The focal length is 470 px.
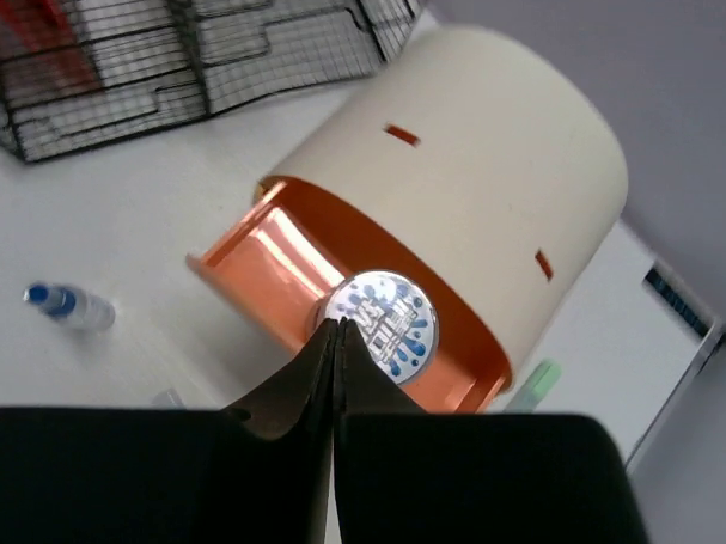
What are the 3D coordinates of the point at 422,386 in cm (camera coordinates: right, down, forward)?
(4.0, 7.8, 31.6)

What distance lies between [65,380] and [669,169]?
652mm

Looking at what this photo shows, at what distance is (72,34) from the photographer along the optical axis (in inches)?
18.55

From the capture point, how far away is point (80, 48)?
18.03 inches

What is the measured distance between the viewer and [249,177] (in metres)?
0.50

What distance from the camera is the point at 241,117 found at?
0.51m

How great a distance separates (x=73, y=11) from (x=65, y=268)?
0.27 metres

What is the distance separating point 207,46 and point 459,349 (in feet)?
1.41

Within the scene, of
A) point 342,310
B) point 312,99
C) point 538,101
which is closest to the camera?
point 342,310

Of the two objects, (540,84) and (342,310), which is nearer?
(342,310)

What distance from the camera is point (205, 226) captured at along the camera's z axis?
1.564 ft

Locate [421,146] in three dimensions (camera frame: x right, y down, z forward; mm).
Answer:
(34, -72, 270)

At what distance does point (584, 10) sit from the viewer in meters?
0.46

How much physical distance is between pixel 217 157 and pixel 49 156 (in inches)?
6.22

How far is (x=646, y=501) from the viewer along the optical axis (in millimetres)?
525

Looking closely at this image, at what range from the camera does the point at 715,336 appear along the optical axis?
1.992 feet

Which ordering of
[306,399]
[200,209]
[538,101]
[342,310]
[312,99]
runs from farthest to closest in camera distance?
[312,99], [200,209], [538,101], [342,310], [306,399]

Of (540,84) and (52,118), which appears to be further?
(52,118)

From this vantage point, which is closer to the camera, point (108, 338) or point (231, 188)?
point (108, 338)

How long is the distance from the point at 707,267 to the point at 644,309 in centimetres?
8.7

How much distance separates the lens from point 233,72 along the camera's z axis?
1.682 ft

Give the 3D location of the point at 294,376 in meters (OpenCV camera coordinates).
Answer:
(-0.014, 0.021, 0.096)

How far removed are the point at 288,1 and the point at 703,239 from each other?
1.830 ft
